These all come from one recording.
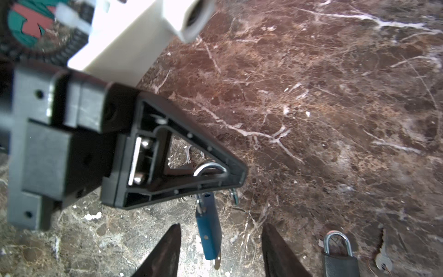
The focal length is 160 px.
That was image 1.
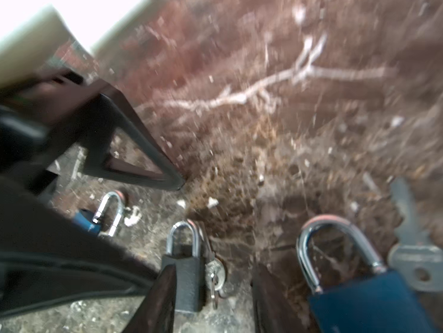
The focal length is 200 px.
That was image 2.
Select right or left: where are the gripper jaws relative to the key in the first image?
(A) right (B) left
(B) left
